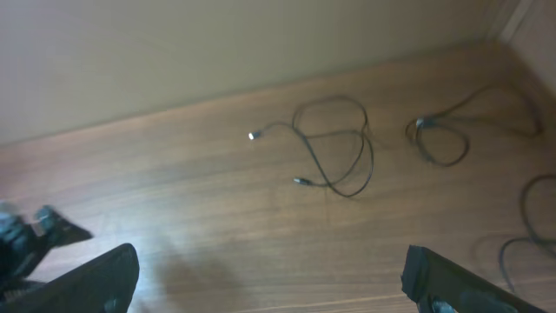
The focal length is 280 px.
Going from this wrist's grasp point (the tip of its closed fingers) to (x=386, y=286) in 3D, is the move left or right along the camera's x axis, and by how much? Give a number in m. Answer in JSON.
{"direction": "right", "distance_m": 0.176}

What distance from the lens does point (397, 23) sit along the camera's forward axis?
2.059 feet

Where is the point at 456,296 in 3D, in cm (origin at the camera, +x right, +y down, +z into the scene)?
(4.6, 3.6, 7.1)

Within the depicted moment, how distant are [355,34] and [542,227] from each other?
499 mm

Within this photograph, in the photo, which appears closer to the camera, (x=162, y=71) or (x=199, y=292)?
(x=199, y=292)

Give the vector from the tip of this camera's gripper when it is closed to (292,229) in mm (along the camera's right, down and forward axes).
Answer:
(32, 102, 426)

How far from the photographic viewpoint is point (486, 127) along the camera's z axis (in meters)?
0.553

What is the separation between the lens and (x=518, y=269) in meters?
0.419

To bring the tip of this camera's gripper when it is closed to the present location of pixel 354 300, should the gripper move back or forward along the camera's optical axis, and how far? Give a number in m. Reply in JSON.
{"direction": "forward", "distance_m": 0.346}

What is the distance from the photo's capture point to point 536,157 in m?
0.503

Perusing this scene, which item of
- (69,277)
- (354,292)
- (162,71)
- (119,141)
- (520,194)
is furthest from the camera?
(119,141)

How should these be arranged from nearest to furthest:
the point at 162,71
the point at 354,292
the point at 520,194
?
the point at 354,292, the point at 520,194, the point at 162,71

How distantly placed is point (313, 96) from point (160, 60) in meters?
0.368

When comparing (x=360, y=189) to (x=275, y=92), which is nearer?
(x=360, y=189)

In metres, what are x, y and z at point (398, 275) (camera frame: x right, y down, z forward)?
(0.197, 0.190, 0.447)

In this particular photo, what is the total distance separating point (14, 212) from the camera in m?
0.679

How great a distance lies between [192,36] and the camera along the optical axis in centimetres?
60.9

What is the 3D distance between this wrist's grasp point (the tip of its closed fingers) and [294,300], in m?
0.416

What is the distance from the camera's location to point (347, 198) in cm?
53.2

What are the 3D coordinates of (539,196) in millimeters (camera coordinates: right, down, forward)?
(442, 69, 467)

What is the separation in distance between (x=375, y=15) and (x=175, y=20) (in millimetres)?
423

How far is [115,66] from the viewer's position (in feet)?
2.132

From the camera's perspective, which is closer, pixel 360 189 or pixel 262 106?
pixel 360 189

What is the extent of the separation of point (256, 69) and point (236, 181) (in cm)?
28.6

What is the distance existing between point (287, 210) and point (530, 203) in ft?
1.341

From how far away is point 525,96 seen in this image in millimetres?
573

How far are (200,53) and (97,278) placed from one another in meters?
0.644
